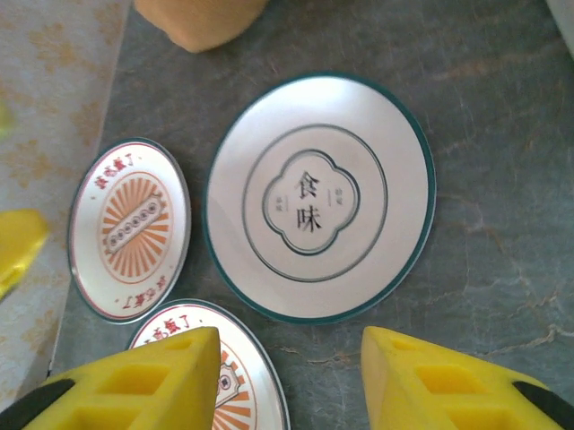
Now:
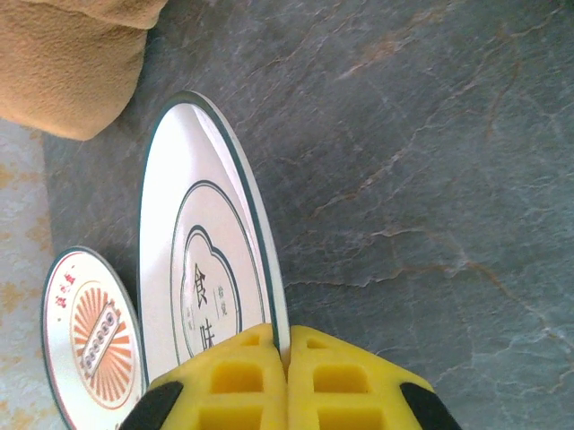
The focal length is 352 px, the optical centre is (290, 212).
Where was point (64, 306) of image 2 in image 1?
[102, 188]
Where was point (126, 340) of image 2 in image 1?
[165, 229]
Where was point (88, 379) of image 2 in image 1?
[108, 255]
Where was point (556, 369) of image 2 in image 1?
[517, 302]
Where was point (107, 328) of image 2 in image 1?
[146, 215]
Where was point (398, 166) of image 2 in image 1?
[456, 151]
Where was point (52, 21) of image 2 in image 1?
out of view
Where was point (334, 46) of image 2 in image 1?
[436, 54]
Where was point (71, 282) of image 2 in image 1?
[119, 168]
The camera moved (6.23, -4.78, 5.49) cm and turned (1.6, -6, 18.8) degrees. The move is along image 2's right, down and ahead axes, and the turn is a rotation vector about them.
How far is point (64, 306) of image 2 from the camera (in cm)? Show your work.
In image 1: (102, 188)
Lens distortion: small
Corrected for the turn = (102, 188) rotated by (-1.6, 6, -18.8) degrees = (150, 252)
Parallax in x = 150 - 64 = 86 px
Pixels from centre = 150 - 290 = -140 px
Depth = (focal length * move right - pixels from centre * move ahead) / parallax = (352 * 6.23 - (-140) * 5.49) / 86 = (2192.96 - (-768.6)) / 86 = 2961.56 / 86 = 34.4 cm
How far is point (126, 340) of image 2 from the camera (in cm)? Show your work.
In image 1: (165, 229)
Lens distortion: small
Corrected for the turn = (165, 229) rotated by (-1.6, 6, -18.8) degrees = (217, 271)
Parallax in x = 217 - 126 = 91 px
Pixels from centre = 217 - 290 = -73 px
Depth = (focal length * move right - pixels from centre * move ahead) / parallax = (352 * 6.23 - (-73) * 5.49) / 91 = (2192.96 - (-400.77)) / 91 = 2593.73 / 91 = 28.5 cm
